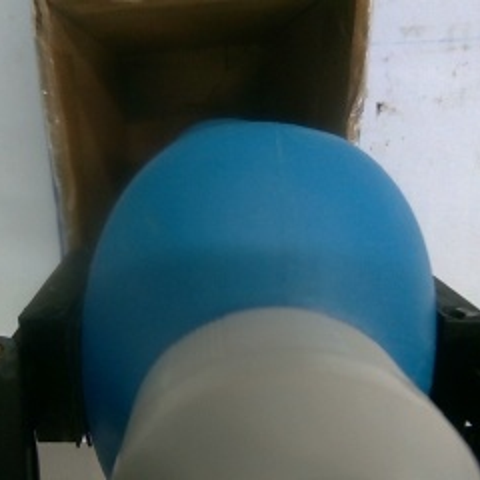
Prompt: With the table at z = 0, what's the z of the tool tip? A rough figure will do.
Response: about 21 cm

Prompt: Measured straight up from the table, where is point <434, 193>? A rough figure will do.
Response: about 0 cm

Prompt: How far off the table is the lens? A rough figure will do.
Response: about 31 cm

